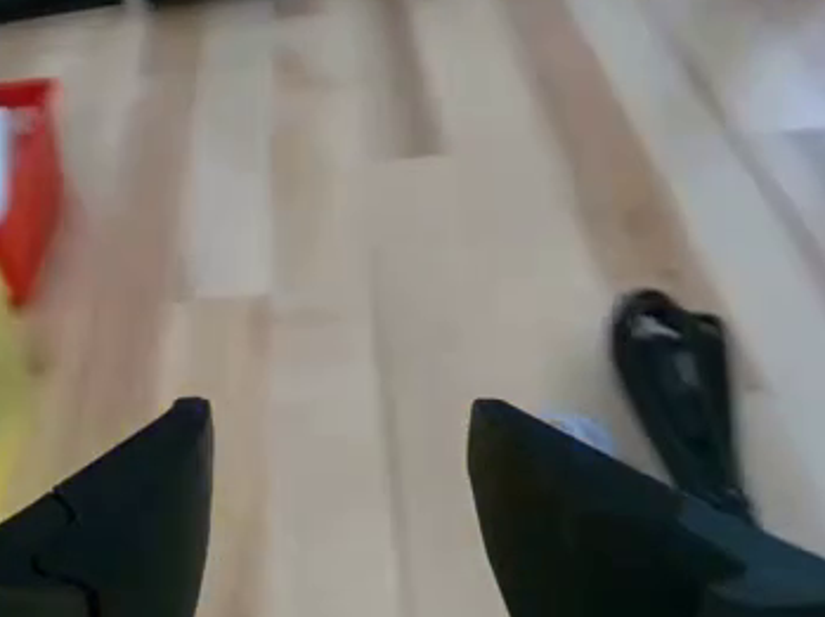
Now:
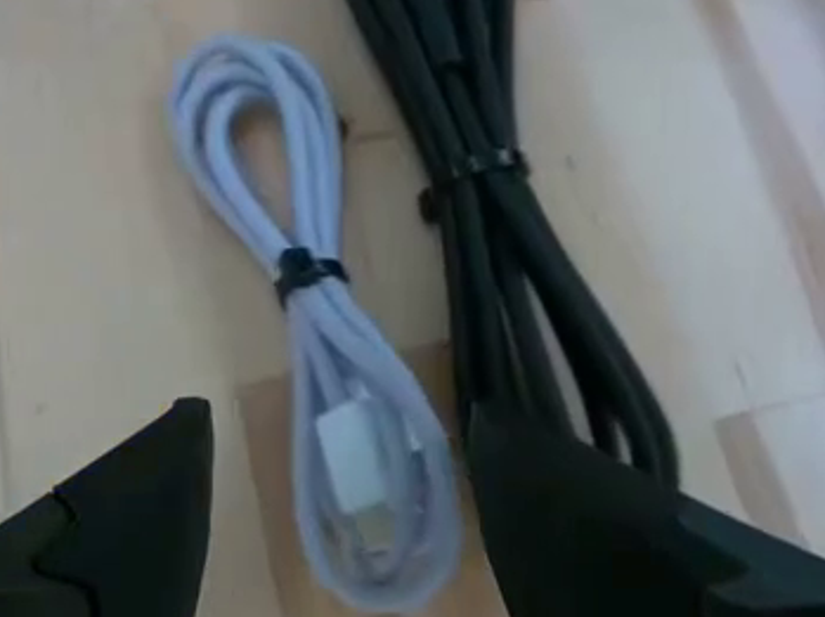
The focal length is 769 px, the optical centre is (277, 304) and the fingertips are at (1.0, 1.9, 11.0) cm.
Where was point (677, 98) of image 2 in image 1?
out of view
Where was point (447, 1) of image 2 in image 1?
[690, 399]
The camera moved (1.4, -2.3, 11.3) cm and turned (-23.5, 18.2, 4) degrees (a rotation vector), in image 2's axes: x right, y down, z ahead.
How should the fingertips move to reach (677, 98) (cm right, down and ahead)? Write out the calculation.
In image 1: out of view, so can't triangulate
Depth by eye ≈ 17.2 cm
Right of the camera = (x - centre x) × depth / focal length = (677 - 277) × 17.2 / 769 = 8.9 cm
Down from the camera = (y - centre y) × depth / focal length = (98 - 304) × 17.2 / 769 = -4.6 cm
Offset = (right, down, depth) - fingertips = (8.9, -4.6, 17.2) - (1.0, 1.9, 11.0) = (7.9, -6.5, 6.2) cm
Between the fingers? no
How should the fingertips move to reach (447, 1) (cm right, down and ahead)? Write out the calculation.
In image 1: (690, 399)
Lens distortion: too large to triangulate
Depth by eye ≈ 14.9 cm
Right of the camera = (x - centre x) × depth / focal length = (447 - 277) × 14.9 / 769 = 3.3 cm
Down from the camera = (y - centre y) × depth / focal length = (1 - 304) × 14.9 / 769 = -5.9 cm
Offset = (right, down, depth) - fingertips = (3.3, -5.9, 14.9) - (1.0, 1.9, 11.0) = (2.3, -7.8, 3.9) cm
Between the fingers? no
